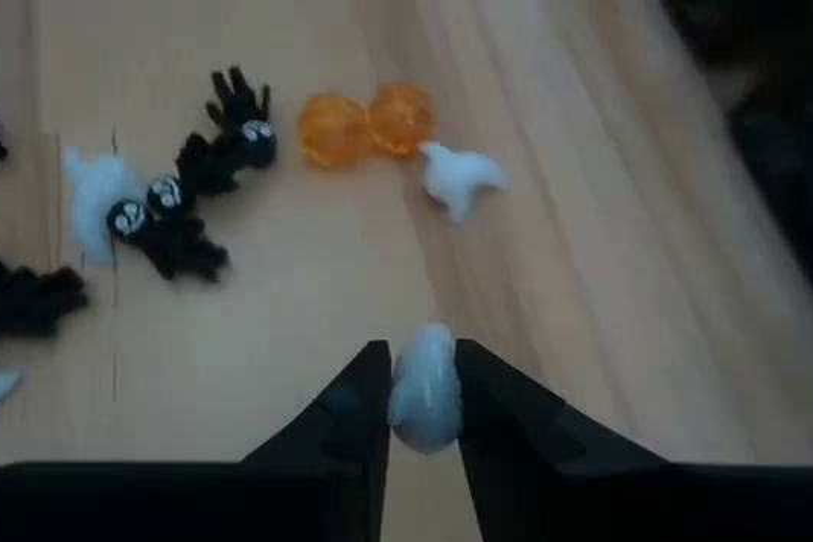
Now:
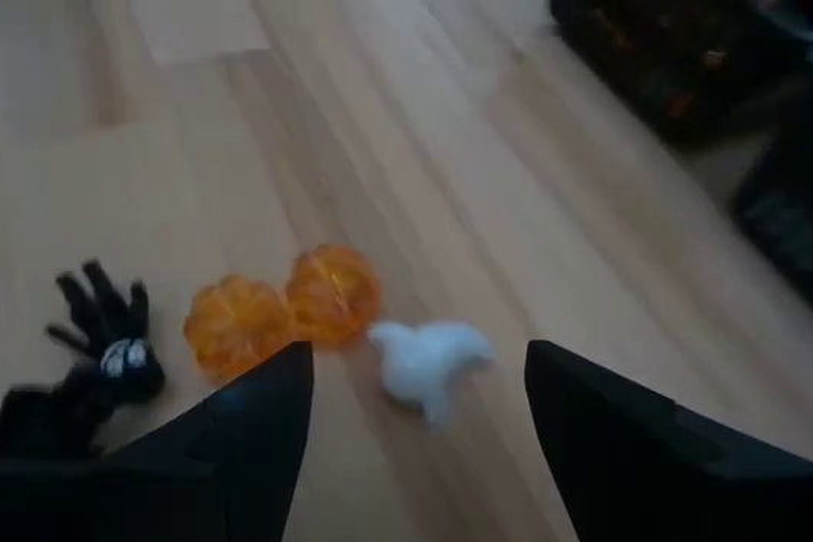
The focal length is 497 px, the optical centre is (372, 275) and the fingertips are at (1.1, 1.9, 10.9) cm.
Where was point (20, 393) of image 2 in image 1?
[196, 137]
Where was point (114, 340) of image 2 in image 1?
[248, 119]
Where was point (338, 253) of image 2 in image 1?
[410, 91]
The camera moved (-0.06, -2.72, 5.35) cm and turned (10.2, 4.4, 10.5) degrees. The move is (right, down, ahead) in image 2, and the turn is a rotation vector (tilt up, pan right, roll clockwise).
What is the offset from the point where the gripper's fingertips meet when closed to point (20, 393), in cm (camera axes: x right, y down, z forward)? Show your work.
Same point in image 1: (196, 137)
Lens distortion: small
Without the rotation = (196, 137) rotated by (-10.2, -4.4, -10.5) degrees = (143, 263)
Parallax in y = 263 - 393 = -130 px
Pixels from centre = 263 - 275 = -12 px
Depth = (focal length * move down - pixels from centre * move ahead) / parallax = (497 * (-2.72) - (-12) * 5.35) / (-130) = (-1351.84 - (-64.2)) / (-130) = -1287.64 / (-130) = 9.9 cm
Right of the camera = (x - centre x) * depth / focal length = (20 - 372) * 9.9 / 497 = -7.0 cm
Down from the camera = (y - centre y) * depth / focal length = (393 - 275) * 9.9 / 497 = 2.4 cm
From the fingertips = (right, down, depth) - fingertips = (-7.0, 2.4, 9.9) - (1.1, 1.9, 10.9) = (-8.1, 0.5, -1.0) cm
If I closed now, would that point be between the fingertips? no
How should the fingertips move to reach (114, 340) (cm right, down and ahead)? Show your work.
Same point in image 1: (248, 119)
Lens distortion: small
Without the rotation = (248, 119) rotated by (-10.2, -4.4, -10.5) degrees = (193, 237)
Parallax in y = 237 - 340 = -103 px
Pixels from centre = 237 - 275 = -38 px
Depth = (focal length * move down - pixels from centre * move ahead) / parallax = (497 * (-2.72) - (-38) * 5.35) / (-103) = (-1351.84 - (-203.3)) / (-103) = -1148.54 / (-103) = 11.2 cm
Right of the camera = (x - centre x) * depth / focal length = (114 - 372) * 11.2 / 497 = -5.8 cm
Down from the camera = (y - centre y) * depth / focal length = (340 - 275) * 11.2 / 497 = 1.5 cm
From the fingertips = (right, down, depth) - fingertips = (-5.8, 1.5, 11.2) - (1.1, 1.9, 10.9) = (-6.9, -0.4, 0.3) cm
If I closed now, would that point be between the fingertips? no
